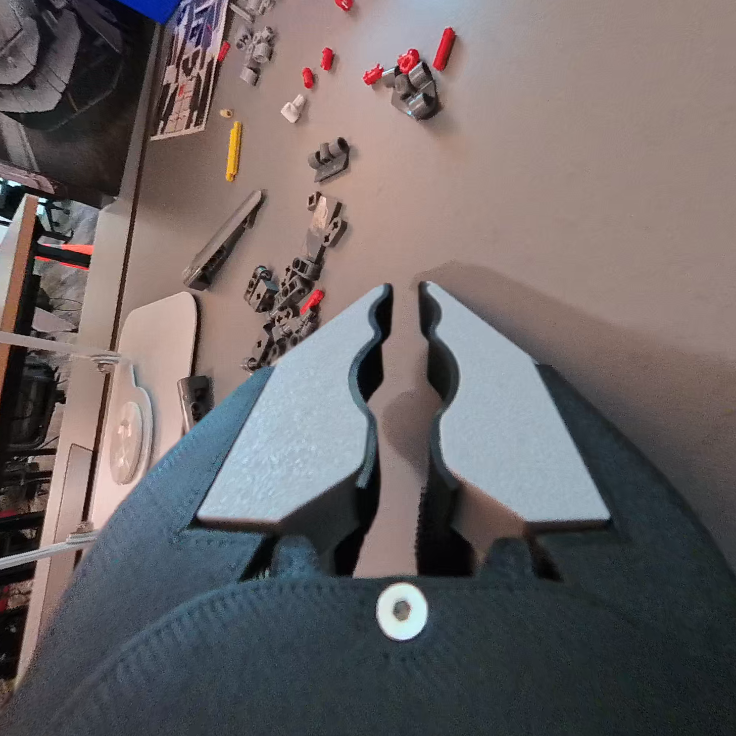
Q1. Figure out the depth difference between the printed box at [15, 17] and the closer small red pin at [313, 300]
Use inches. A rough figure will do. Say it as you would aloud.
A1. Nine inches

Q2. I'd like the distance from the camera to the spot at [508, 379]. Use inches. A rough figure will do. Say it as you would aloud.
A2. Three inches

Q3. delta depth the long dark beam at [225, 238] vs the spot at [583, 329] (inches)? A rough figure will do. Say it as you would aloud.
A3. Six inches

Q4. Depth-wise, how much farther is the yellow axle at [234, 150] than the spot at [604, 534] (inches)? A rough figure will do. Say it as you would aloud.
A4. Nine inches

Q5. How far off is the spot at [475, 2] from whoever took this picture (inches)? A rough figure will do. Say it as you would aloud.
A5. Six inches

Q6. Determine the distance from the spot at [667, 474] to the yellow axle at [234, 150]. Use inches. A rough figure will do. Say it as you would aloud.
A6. Twelve inches

